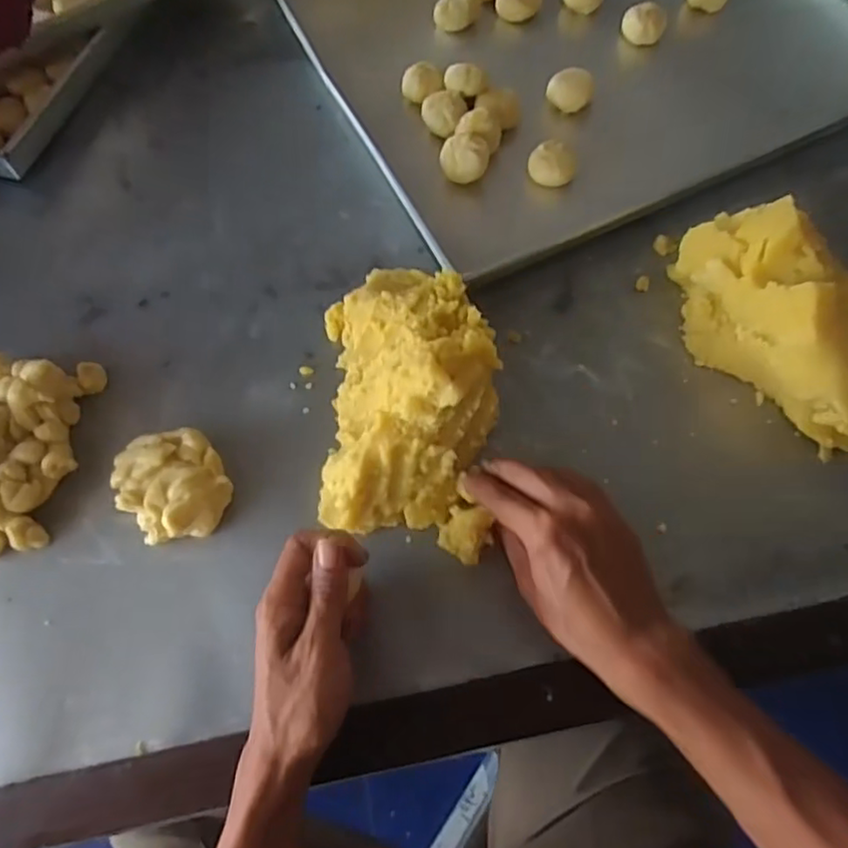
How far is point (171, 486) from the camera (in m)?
0.437
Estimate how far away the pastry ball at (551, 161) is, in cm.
55.0
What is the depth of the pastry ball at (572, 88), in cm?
58.2
